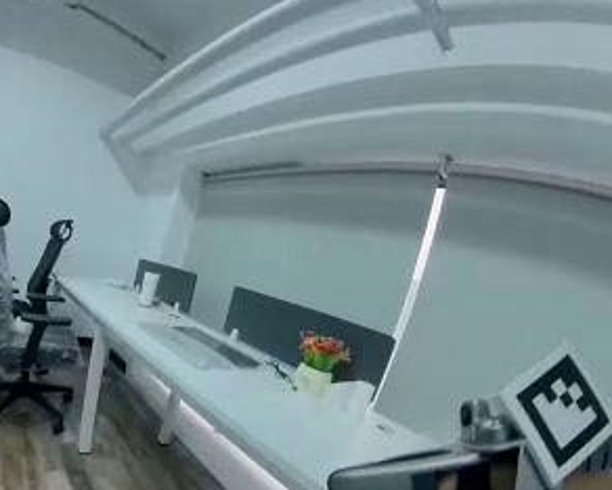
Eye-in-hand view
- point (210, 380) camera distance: 0.7 m.
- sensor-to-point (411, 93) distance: 1.4 m.
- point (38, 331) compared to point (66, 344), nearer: Point (38, 331).
